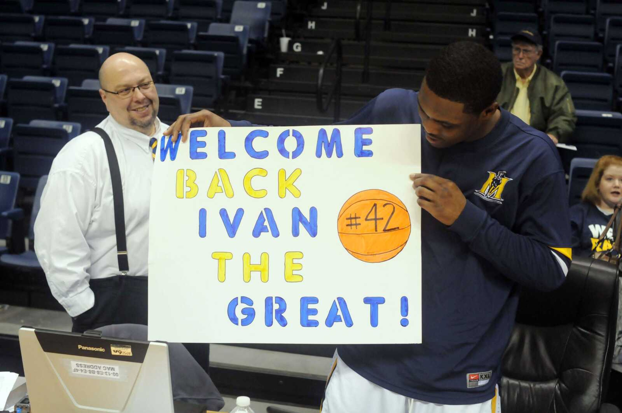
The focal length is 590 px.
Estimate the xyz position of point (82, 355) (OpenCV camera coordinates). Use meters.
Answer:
(-0.50, 0.33, 1.30)

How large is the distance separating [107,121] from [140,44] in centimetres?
559

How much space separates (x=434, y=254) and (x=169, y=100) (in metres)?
4.13

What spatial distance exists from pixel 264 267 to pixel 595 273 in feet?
3.64

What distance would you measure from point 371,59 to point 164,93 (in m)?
2.69

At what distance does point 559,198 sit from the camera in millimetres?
1276

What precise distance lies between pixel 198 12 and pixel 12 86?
274 cm

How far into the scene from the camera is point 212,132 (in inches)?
61.7

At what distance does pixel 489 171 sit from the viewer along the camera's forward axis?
1289mm

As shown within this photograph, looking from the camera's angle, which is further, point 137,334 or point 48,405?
point 137,334

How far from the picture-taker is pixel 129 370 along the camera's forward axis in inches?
51.0

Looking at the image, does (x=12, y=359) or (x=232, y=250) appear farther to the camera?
(x=12, y=359)

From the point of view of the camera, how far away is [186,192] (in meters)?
1.53

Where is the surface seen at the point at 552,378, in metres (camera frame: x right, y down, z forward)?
(0.83, 0.59, 2.05)

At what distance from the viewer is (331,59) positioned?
291 inches

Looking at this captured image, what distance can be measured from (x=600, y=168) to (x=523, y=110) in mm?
1226

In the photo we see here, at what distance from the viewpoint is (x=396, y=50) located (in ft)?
23.8

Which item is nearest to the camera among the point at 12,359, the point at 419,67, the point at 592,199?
the point at 12,359

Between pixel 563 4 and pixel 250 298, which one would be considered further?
pixel 563 4

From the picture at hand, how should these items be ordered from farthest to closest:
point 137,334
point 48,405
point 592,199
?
point 592,199, point 137,334, point 48,405

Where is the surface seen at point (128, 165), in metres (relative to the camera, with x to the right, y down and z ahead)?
(-0.63, -0.14, 2.06)

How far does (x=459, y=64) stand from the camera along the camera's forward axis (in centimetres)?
115

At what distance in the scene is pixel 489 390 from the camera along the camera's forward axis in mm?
1393
